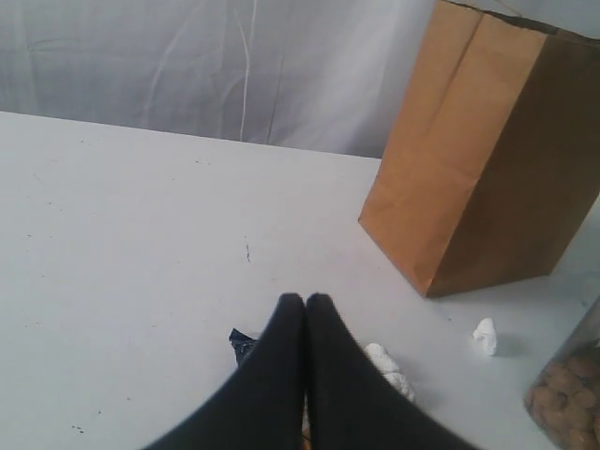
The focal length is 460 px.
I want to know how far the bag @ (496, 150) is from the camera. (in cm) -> Around 41.1 centimetres
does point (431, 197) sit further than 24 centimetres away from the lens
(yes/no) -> Yes
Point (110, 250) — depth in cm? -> Around 46.1 centimetres
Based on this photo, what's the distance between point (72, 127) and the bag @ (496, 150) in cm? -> Around 54.8 centimetres
